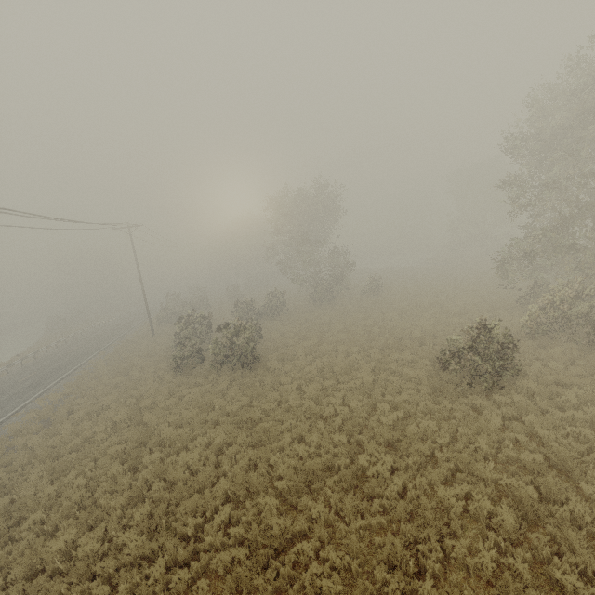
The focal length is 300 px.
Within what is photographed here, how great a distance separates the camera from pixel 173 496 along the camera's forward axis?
360 inches

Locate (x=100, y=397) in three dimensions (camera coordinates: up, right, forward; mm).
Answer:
(-6147, -12093, 18297)

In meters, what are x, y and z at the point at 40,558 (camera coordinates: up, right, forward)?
(-7.10, -7.00, 8.10)

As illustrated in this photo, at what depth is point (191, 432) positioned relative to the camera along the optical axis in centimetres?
1320

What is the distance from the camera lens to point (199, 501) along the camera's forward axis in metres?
8.92

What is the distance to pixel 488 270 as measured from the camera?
34.4 m

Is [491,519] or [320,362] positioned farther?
[320,362]

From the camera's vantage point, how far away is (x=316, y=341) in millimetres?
20734

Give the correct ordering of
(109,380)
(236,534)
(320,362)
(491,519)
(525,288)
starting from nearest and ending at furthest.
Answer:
1. (491,519)
2. (236,534)
3. (320,362)
4. (109,380)
5. (525,288)

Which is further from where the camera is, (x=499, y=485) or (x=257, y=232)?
(x=257, y=232)

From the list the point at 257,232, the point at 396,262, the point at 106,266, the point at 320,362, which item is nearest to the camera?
the point at 320,362

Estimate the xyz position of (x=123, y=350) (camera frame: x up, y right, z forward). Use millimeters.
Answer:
(-4935, -16379, 27953)

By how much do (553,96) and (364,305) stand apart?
19490 mm

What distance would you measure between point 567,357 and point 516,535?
30.9ft

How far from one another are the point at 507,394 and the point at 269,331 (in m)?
18.1

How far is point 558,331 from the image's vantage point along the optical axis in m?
14.4

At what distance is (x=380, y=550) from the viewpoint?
22.7ft

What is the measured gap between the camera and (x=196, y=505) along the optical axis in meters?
8.66

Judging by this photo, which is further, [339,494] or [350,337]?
[350,337]

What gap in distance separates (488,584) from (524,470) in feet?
11.8

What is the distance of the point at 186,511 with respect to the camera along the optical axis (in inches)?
334

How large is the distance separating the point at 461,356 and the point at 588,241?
15.7m
